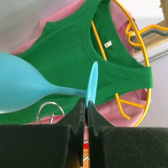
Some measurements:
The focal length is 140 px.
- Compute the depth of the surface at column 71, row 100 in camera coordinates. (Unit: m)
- 0.330 m
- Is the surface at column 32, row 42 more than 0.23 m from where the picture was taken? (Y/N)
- Y
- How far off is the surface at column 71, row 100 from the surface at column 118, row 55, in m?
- 0.155 m
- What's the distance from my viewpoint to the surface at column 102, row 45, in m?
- 0.342 m
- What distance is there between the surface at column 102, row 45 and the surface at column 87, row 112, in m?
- 0.268 m
